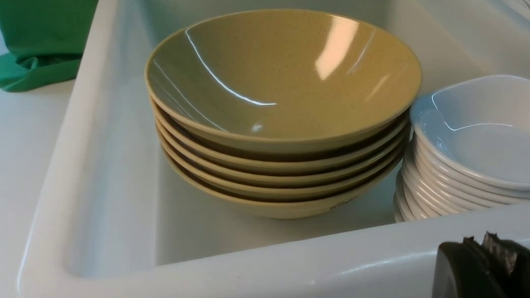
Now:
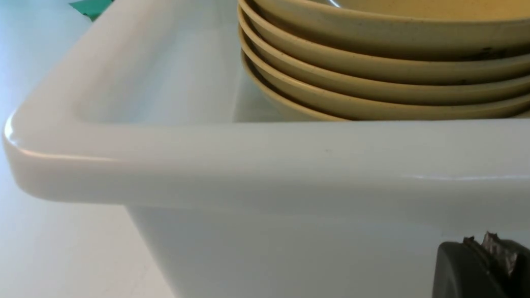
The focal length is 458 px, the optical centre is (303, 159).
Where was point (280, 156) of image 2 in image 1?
[212, 284]
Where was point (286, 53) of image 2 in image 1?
[201, 157]
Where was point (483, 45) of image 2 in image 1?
[340, 146]
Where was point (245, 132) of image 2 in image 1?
[187, 269]
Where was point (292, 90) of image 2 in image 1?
[210, 183]
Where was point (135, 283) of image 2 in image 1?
out of view
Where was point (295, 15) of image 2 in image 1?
[204, 136]
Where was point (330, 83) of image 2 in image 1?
[238, 178]
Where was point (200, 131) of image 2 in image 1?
[157, 273]
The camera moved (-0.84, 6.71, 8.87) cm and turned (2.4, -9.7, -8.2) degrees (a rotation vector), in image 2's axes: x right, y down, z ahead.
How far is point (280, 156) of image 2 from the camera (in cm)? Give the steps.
Match in image 1: (212, 284)
Lens distortion: small
Without the rotation = (212, 284) rotated by (-2.4, 9.7, 8.2) degrees = (272, 293)
Shift in y = 293 - 156 = 137 px
Pixels from centre = 293 - 159 = 134 px
Depth = (focal length * move down - pixels from centre * move ahead) / shift = (458 * 6.71 - 134 * 8.87) / 137 = (3073.18 - 1188.58) / 137 = 1884.6 / 137 = 13.8 cm
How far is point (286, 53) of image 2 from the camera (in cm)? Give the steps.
Match in image 1: (201, 157)
Lens distortion: small
Without the rotation = (201, 157) rotated by (-2.4, 9.7, 8.2) degrees = (280, 167)
Shift in y = 167 - 53 = 114 px
Pixels from centre = 167 - 159 = 8 px
Depth = (focal length * move down - pixels from centre * move ahead) / shift = (458 * 6.71 - 8 * 8.87) / 114 = (3073.18 - 70.96) / 114 = 3002.22 / 114 = 26.3 cm
